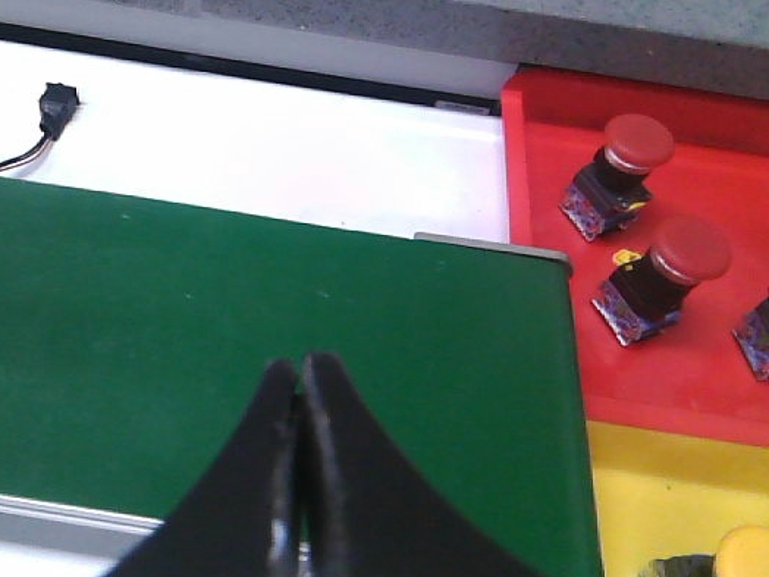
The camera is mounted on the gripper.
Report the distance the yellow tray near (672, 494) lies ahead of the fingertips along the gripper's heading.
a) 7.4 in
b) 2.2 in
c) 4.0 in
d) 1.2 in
a)
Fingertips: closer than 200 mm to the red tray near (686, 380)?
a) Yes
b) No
b)
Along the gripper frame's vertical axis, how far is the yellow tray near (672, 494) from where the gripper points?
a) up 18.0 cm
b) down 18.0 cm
b)
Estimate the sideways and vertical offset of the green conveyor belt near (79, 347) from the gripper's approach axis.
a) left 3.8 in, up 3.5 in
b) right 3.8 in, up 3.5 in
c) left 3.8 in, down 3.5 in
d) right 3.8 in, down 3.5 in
c)
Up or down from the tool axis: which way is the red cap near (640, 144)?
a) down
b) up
a)
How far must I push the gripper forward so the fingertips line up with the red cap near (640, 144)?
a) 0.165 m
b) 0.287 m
b)
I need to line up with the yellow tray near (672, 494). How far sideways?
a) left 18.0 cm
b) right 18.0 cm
b)
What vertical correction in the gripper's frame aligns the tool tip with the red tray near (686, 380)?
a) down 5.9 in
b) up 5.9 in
a)
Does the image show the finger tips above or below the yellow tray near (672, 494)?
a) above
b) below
a)
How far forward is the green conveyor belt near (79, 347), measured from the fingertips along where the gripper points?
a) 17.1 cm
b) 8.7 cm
a)
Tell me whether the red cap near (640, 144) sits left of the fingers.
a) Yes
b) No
b)
